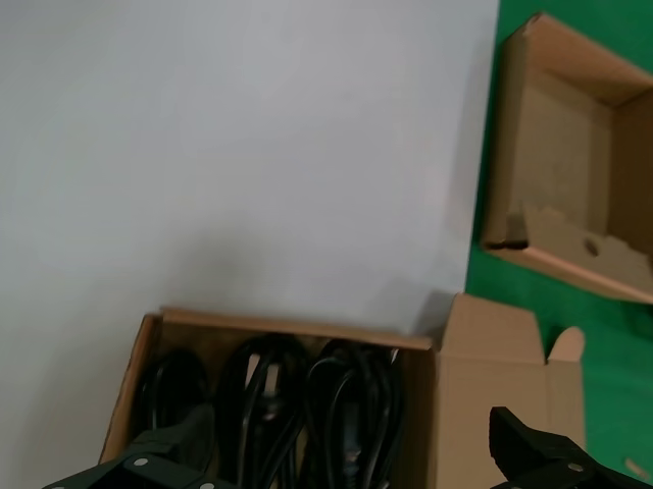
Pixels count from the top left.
What depth would a depth sensor at the camera report for pixel column 283, row 158 (centimetres)?

~31.6 centimetres

From the camera, how far is pixel column 575, row 222 (centimetres)?

~43.2 centimetres

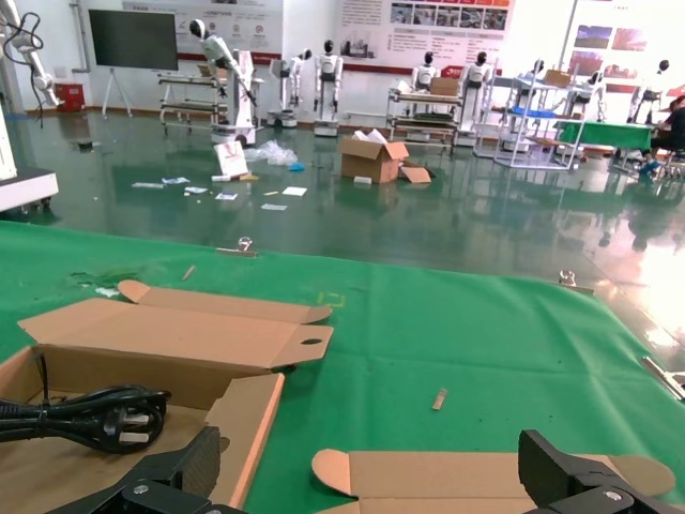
What depth would a depth sensor at the camera report for pixel column 70, row 121 (centimetres)?

~551.3 centimetres

From the camera, how far is pixel column 247, row 495 (centimetres)?

~33.1 centimetres

